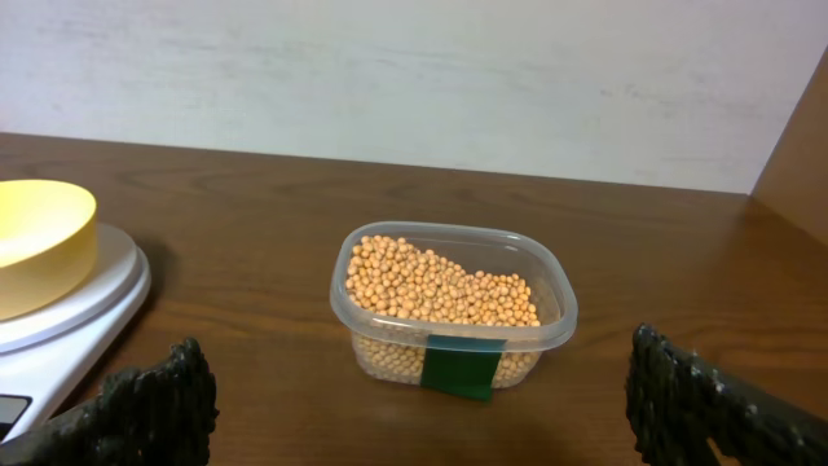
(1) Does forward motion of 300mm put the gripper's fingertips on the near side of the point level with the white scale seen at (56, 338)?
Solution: no
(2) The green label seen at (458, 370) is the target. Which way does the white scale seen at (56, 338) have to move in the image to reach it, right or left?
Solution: right
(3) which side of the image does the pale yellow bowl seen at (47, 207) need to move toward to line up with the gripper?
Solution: right
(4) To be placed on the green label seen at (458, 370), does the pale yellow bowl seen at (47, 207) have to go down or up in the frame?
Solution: down
